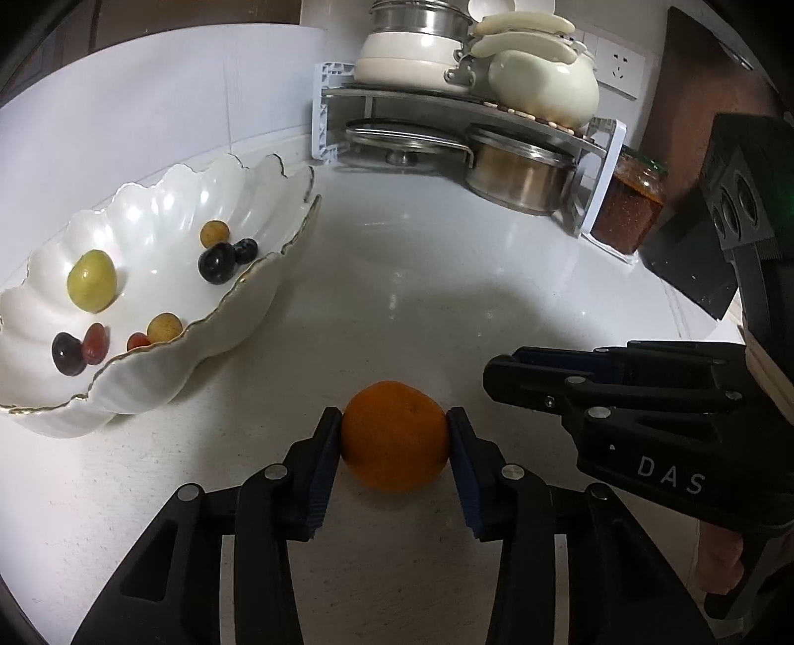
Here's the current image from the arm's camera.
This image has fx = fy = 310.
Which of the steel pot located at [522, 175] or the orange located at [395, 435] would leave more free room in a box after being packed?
the orange
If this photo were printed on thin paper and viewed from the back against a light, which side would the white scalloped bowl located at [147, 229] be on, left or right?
right
